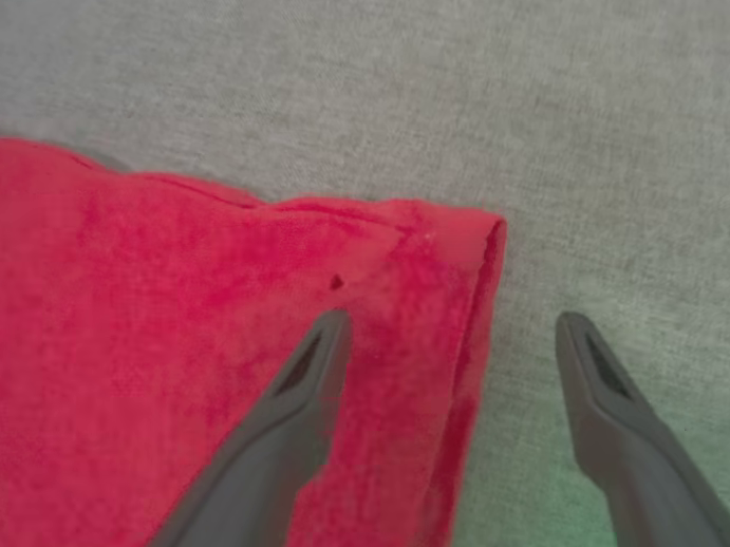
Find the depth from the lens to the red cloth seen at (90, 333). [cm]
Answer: 13.0 centimeters
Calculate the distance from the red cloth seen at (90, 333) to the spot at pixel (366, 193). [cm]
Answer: 7.1 centimeters
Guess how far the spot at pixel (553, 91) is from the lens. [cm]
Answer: 13.9 centimeters
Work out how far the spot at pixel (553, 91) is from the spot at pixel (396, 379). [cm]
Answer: 9.1 centimeters
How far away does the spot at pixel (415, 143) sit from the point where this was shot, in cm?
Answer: 14.0 centimeters
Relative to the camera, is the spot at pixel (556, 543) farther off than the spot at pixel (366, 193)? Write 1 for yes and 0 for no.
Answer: 0
